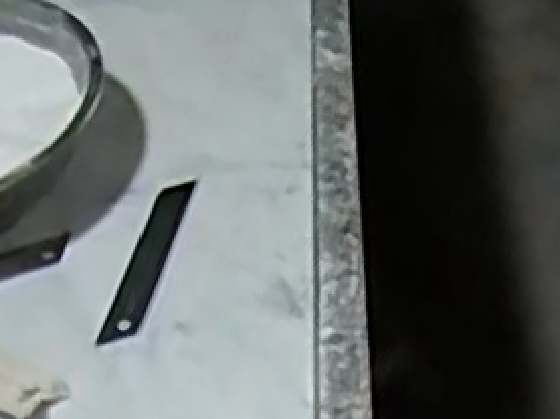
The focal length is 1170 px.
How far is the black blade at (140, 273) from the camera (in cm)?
53.8
